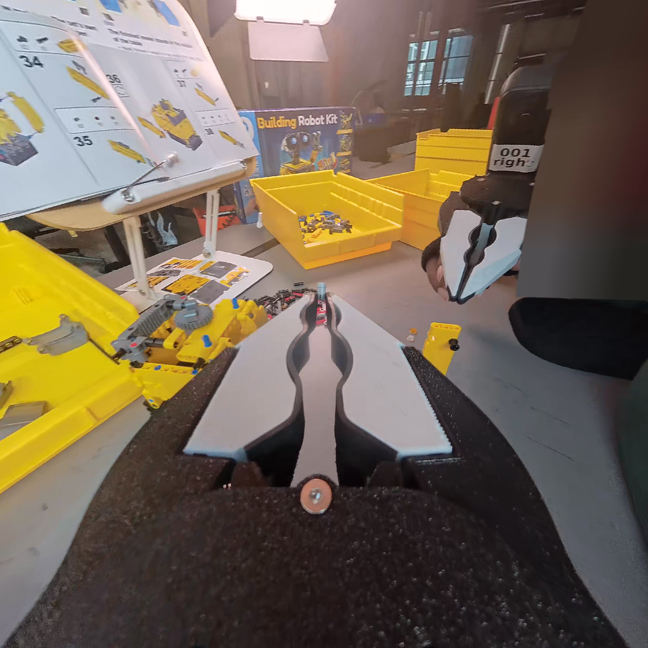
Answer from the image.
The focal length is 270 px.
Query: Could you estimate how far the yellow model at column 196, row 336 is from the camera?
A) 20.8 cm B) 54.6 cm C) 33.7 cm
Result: A)
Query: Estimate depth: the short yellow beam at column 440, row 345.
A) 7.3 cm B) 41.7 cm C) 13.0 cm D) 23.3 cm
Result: D)
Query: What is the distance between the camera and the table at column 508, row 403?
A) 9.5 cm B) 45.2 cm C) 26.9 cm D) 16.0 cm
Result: C)
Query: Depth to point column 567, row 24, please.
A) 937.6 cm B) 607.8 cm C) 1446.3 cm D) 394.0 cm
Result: D)
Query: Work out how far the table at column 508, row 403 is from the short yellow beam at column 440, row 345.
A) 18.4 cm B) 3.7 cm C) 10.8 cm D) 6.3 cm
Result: C)
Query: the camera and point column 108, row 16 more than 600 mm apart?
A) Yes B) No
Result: B)
